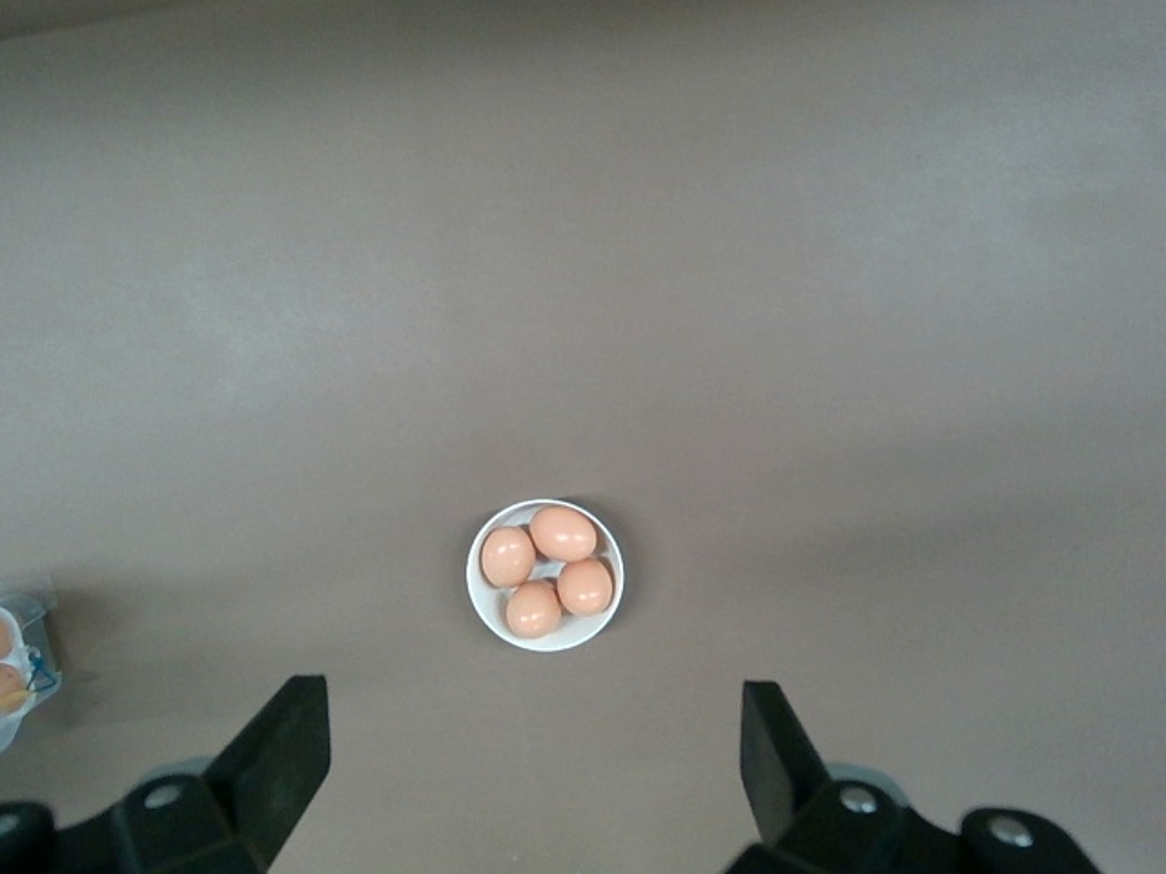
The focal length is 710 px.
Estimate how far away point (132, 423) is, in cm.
57.2
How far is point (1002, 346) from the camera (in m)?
0.547
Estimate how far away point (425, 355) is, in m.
0.559
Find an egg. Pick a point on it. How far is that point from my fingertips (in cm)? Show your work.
Where the fingertips would meet: pixel (541, 696), depth ~ 16.4 cm
Egg: pixel (507, 550), depth ~ 53.0 cm
Forward = object depth - fingertip depth = 53.0 - 16.4 = 36.6 cm
Right of the fingertips ~ -4.9 cm
Down from the fingertips ~ 2.4 cm
Straight-line distance = sqrt(forward**2 + right**2 + down**2) = sqrt(36.6**2 + (-4.9)**2 + 2.4**2) = 37.0 cm
